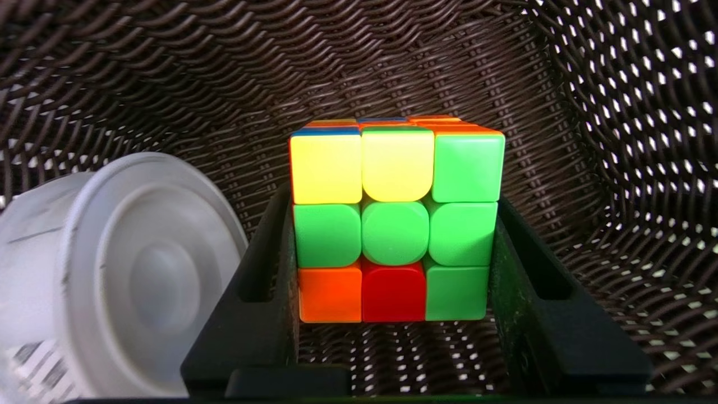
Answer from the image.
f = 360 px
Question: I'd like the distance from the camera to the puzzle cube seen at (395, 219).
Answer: 10.6 cm.

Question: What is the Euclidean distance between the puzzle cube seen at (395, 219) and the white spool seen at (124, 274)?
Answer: 8.8 cm.

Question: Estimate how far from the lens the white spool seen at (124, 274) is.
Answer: 11.5 cm.

